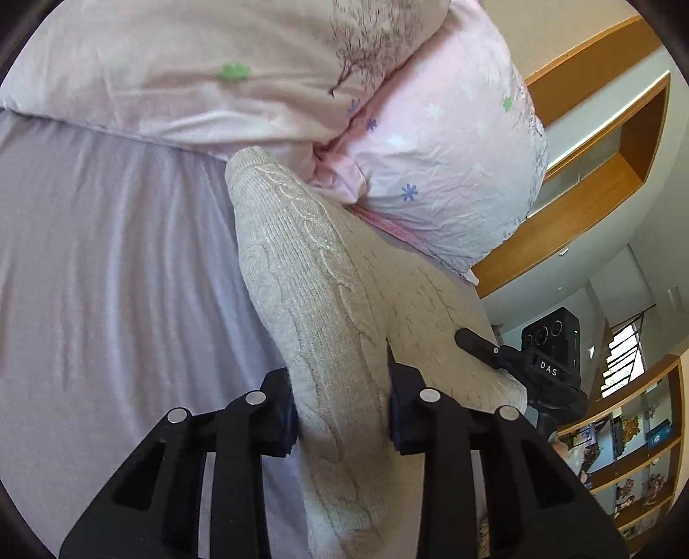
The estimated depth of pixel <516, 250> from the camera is 138 cm.
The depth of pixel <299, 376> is 9 cm.
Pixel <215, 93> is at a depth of 14 cm.
